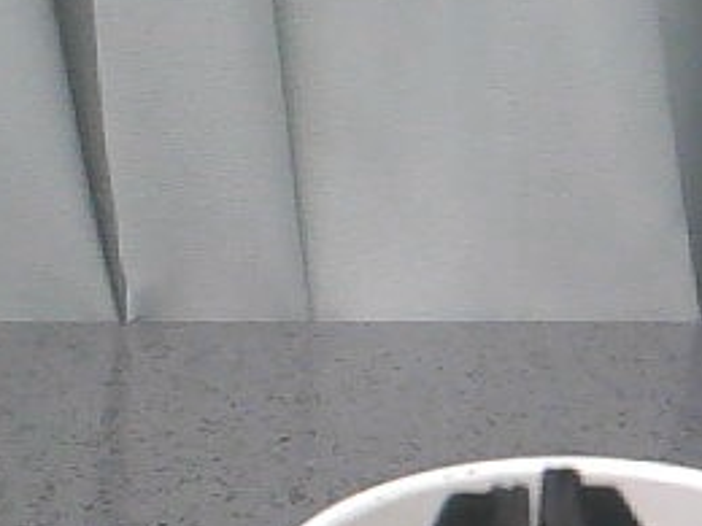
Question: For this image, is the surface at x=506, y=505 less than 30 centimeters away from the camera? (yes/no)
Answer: Yes

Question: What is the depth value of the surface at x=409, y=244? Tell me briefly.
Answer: Looking through the camera, the surface at x=409, y=244 is about 64 centimeters away.

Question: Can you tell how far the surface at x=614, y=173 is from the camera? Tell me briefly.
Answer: The depth of the surface at x=614, y=173 is 61 centimeters.

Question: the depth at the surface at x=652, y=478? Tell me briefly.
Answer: The camera sees the surface at x=652, y=478 at a depth of 23 centimeters.

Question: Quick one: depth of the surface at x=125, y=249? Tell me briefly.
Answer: Relative to the camera, the surface at x=125, y=249 sits at a depth of 64 centimeters.

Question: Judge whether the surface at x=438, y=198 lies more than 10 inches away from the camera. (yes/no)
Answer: Yes

